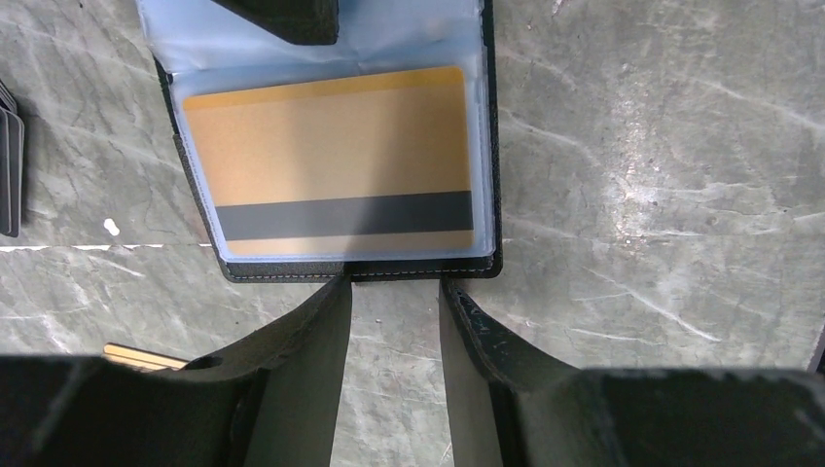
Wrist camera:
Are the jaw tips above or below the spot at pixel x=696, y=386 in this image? above
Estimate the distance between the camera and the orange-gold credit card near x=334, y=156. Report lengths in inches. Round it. 5 inches
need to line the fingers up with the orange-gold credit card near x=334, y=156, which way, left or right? left
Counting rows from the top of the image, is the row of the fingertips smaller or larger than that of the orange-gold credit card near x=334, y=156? larger
